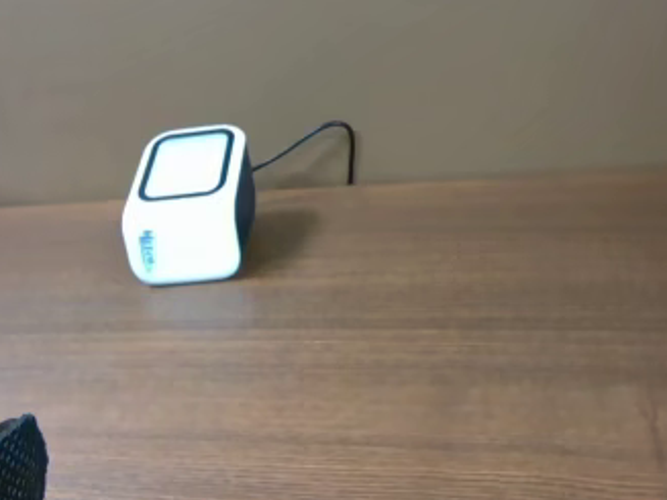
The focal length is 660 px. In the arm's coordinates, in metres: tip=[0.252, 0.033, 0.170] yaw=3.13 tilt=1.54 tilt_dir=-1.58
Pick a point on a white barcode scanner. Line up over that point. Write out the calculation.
White barcode scanner: pixel (190, 209)
Spot straight below the gripper: below the picture
Offset right in the picture ≈ -0.147 m
Offset up in the picture ≈ 0.375 m
Picture right, in the arm's axes = (cos(yaw), sin(yaw)) = (cos(3.13), sin(3.13)) = (-1.000, 0.012)
Picture up, in the arm's axes = (-sin(yaw), cos(yaw)) = (-0.012, -1.000)
Move = offset right × picture right + offset up × picture up = -0.147 × (-1.000, 0.012) + 0.375 × (-0.012, -1.000) = (0.142, -0.377) m
Target = tip + move = (0.252, 0.033) + (0.142, -0.377) = (0.394, -0.344) m
Distance to move = √(0.142² + (-0.377)²) = 0.403 m
Lined up already (within 0.02 m)? 0.403 ≥ 0.02, so no
